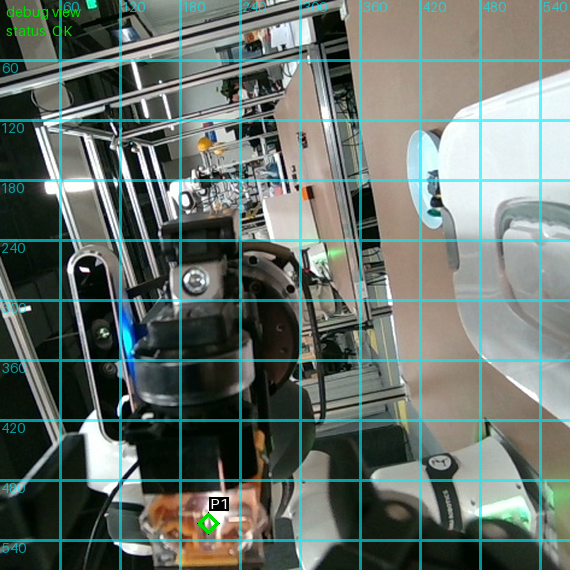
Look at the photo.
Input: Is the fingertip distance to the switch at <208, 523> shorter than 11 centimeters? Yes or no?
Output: yes
